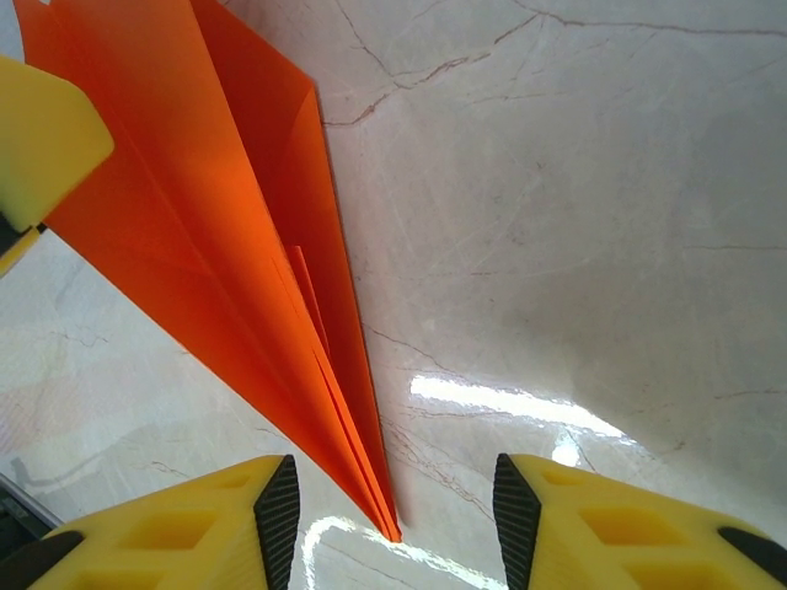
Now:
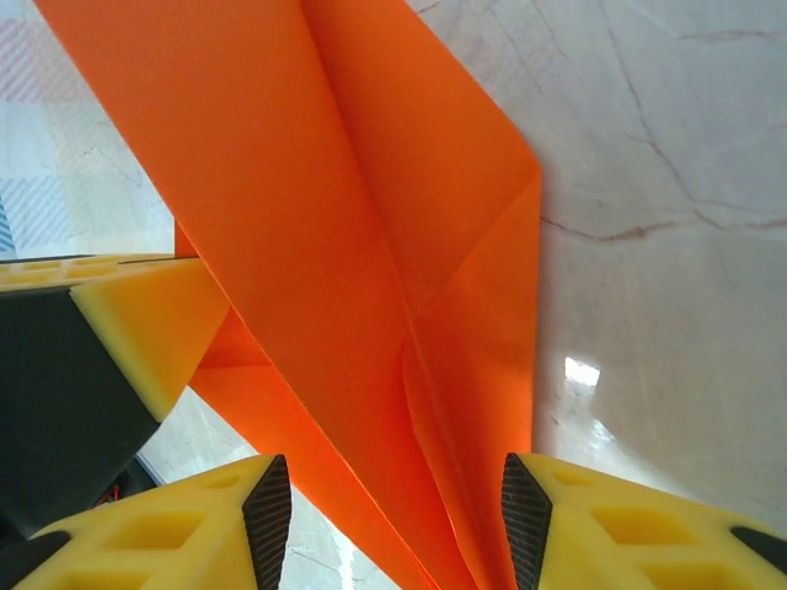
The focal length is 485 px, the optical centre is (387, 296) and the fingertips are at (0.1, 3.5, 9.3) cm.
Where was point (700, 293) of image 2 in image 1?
[410, 136]
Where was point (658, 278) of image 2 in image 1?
[388, 136]
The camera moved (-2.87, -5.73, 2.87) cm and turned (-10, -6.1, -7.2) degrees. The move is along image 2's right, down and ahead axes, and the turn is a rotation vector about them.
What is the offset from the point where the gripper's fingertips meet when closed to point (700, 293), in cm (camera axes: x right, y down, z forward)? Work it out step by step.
Match in image 1: (410, 136)
Lens distortion: small
With the camera's turn undone = (410, 136) rotated by (10, 6.1, 7.2) degrees = (494, 41)
Disparity in y = 41 - 293 = -252 px
Pixels from centre = 41 - 296 = -255 px
Depth = (focal length × move down - pixels from centre × move ahead) / disparity = (485 × (-5.73) - (-255) × 2.87) / (-252) = (-2779.05 - (-731.85)) / (-252) = -2047.2 / (-252) = 8.1 cm
Right of the camera = (x - centre x) × depth / focal length = (700 - 387) × 8.1 / 485 = 5.2 cm
Down from the camera = (y - centre y) × depth / focal length = (293 - 296) × 8.1 / 485 = -0.1 cm
Offset = (right, down, depth) - fingertips = (5.2, -0.1, 8.1) - (0.1, 3.5, 9.3) = (5.1, -3.6, -1.2) cm
Is that point where the fingertips would close? no
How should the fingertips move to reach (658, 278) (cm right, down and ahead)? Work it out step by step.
Match in image 1: (388, 136)
Lens distortion: small
With the camera's turn undone = (388, 136) rotated by (10, 6.1, 7.2) degrees = (469, 39)
Disparity in y = 39 - 278 = -239 px
Pixels from centre = 39 - 296 = -257 px
Depth = (focal length × move down - pixels from centre × move ahead) / disparity = (485 × (-5.73) - (-257) × 2.87) / (-239) = (-2779.05 - (-737.59)) / (-239) = -2041.46 / (-239) = 8.5 cm
Right of the camera = (x - centre x) × depth / focal length = (658 - 387) × 8.5 / 485 = 4.7 cm
Down from the camera = (y - centre y) × depth / focal length = (278 - 296) × 8.5 / 485 = -0.3 cm
Offset = (right, down, depth) - fingertips = (4.7, -0.3, 8.5) - (0.1, 3.5, 9.3) = (4.6, -3.8, -0.8) cm
Is that point where the fingertips would close? no
